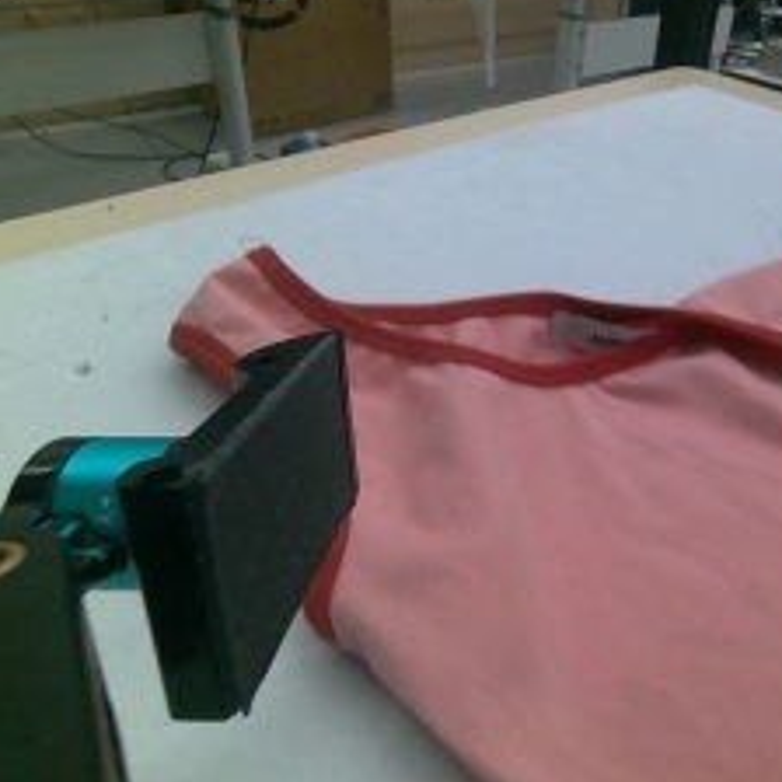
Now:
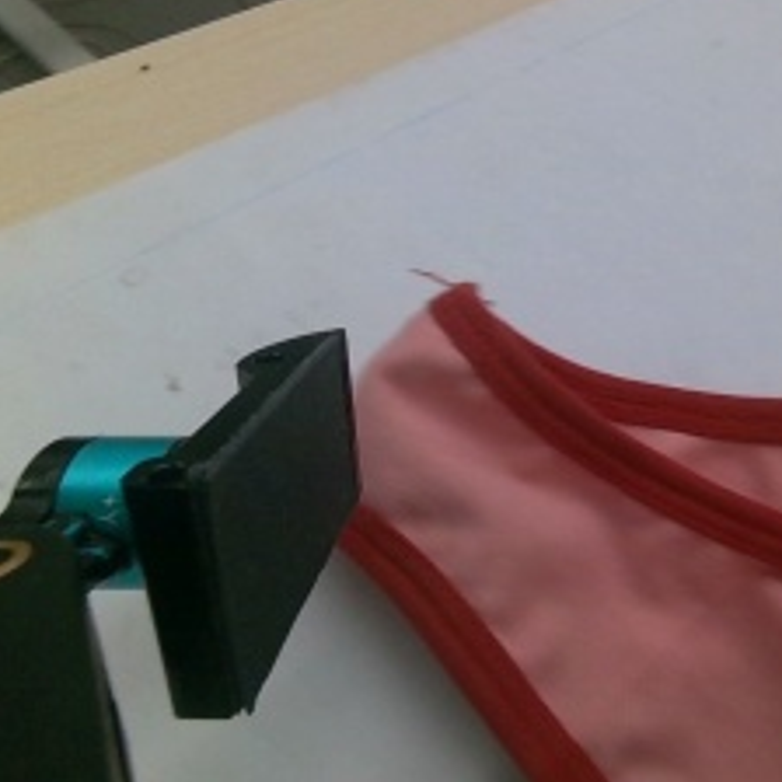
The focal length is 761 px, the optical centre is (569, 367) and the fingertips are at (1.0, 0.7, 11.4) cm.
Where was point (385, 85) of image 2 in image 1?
[250, 202]
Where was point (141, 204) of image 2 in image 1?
[97, 250]
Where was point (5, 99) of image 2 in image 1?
[12, 225]
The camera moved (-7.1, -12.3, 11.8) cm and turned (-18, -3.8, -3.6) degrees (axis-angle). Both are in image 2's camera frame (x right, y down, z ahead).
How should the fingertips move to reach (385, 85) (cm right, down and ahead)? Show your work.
Match in image 1: (250, 202)
Lens distortion: small
With the camera's turn undone = (250, 202) rotated by (18, 3.8, 3.6) degrees = (290, -89)
Parallax in y = -89 - 85 = -174 px
Pixels from centre = -89 - 367 = -456 px
Depth = (focal length * move down - pixels from centre * move ahead) / parallax = (761 * (-12.3) - (-456) * 11.8) / (-174) = (-9360.3 - (-5380.8)) / (-174) = -3979.5 / (-174) = 22.9 cm
Right of the camera = (x - centre x) * depth / focal length = (385 - 569) * 22.9 / 761 = -5.5 cm
Down from the camera = (y - centre y) * depth / focal length = (85 - 367) * 22.9 / 761 = -8.5 cm
From the fingertips = (right, down, depth) - fingertips = (-5.5, -8.5, 22.9) - (1.0, 0.7, 11.4) = (-6.5, -9.2, 11.5) cm
Would closing now pinch that exact spot? no
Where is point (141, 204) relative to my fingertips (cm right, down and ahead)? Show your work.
Match in image 1: (97, 250)
Lens distortion: small
With the camera's turn undone = (97, 250) rotated by (18, 3.8, 3.6) degrees = (134, -37)
Parallax in y = -37 - 204 = -241 px
Pixels from centre = -37 - 367 = -404 px
Depth = (focal length * move down - pixels from centre * move ahead) / parallax = (761 * (-12.3) - (-404) * 11.8) / (-241) = (-9360.3 - (-4767.2)) / (-241) = -4593.1 / (-241) = 19.1 cm
Right of the camera = (x - centre x) * depth / focal length = (141 - 569) * 19.1 / 761 = -10.7 cm
Down from the camera = (y - centre y) * depth / focal length = (204 - 367) * 19.1 / 761 = -4.1 cm
From the fingertips = (right, down, depth) - fingertips = (-10.7, -4.1, 19.1) - (1.0, 0.7, 11.4) = (-11.7, -4.8, 7.7) cm
Would closing now pinch that exact spot? no
